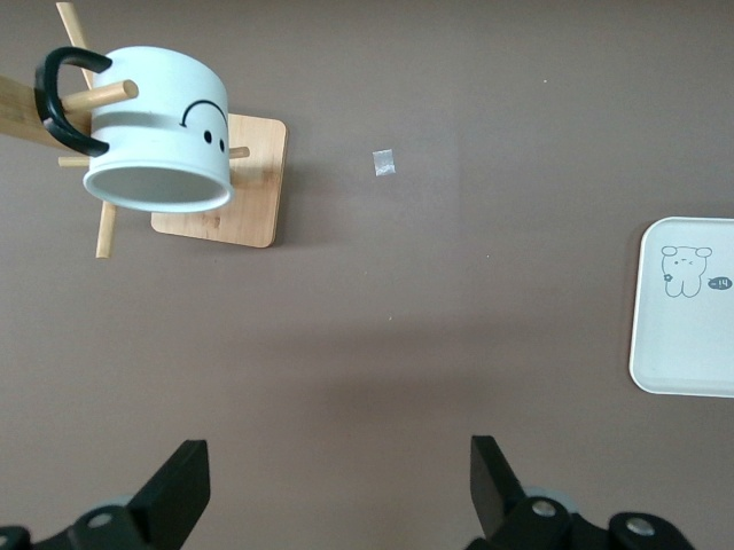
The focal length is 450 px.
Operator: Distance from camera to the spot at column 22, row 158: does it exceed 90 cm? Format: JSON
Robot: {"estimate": false}
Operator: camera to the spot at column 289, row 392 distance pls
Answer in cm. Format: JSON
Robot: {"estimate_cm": 58.8}
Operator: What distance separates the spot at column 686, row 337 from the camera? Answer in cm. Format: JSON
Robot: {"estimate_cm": 54.7}
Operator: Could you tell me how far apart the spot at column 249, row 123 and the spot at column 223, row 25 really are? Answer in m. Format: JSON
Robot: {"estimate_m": 0.127}
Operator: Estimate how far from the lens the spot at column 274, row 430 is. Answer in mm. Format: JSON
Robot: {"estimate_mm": 595}
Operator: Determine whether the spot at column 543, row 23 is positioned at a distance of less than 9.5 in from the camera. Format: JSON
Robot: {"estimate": false}
